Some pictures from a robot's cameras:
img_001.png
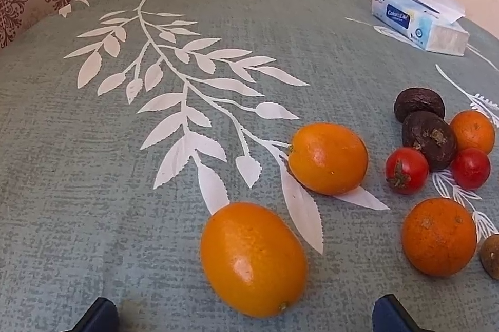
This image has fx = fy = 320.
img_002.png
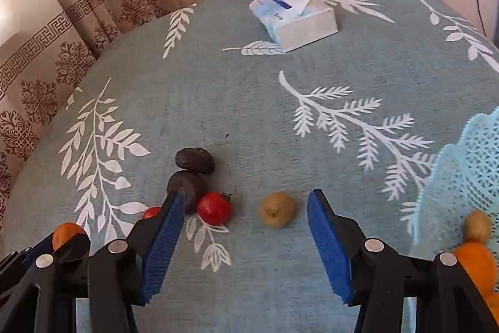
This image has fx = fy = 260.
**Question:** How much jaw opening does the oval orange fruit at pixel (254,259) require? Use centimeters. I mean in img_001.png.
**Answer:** about 3.5 centimeters

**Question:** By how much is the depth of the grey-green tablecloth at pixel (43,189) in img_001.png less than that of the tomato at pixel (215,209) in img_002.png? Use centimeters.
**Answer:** 6.5 centimeters

